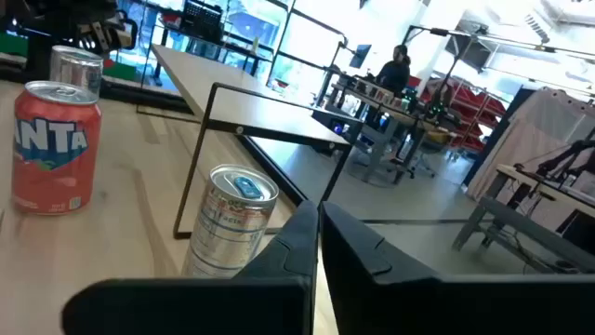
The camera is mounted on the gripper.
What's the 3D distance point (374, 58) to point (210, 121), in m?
4.5 meters
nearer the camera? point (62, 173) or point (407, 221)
point (62, 173)
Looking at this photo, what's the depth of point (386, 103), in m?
3.3 meters
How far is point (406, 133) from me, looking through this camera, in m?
3.6 meters
